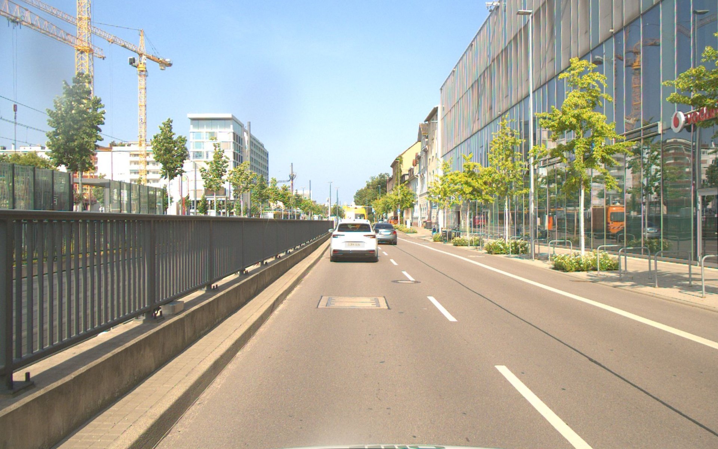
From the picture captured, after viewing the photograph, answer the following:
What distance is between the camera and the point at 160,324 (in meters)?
5.65

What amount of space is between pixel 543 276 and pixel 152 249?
13861 millimetres

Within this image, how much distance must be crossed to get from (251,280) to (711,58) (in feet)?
32.1

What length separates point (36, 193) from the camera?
1971 cm

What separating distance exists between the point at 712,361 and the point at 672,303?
5.38m

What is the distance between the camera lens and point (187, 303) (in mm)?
6990

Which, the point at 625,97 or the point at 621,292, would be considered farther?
the point at 625,97

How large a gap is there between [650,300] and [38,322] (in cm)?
1167

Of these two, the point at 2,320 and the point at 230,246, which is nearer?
the point at 2,320

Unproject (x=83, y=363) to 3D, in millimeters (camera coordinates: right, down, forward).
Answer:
(-1911, 923, 4097)

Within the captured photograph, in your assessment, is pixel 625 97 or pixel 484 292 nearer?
pixel 484 292

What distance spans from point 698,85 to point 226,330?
9906 millimetres

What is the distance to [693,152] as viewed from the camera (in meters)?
20.3

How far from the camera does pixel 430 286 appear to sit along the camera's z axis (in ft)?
47.6

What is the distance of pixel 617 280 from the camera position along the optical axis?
1630cm

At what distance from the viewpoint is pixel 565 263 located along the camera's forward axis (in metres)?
20.2

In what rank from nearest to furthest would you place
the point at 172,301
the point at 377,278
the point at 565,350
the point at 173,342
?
the point at 173,342 < the point at 172,301 < the point at 565,350 < the point at 377,278

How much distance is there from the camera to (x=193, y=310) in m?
6.74

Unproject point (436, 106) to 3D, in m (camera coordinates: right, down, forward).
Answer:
(9.23, -13.99, 77.62)

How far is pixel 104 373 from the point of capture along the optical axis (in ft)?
14.1

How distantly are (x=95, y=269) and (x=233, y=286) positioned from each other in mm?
4351

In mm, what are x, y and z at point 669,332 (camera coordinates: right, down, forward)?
(4409, 1535, 8746)

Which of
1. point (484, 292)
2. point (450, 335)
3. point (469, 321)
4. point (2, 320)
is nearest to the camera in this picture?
point (2, 320)
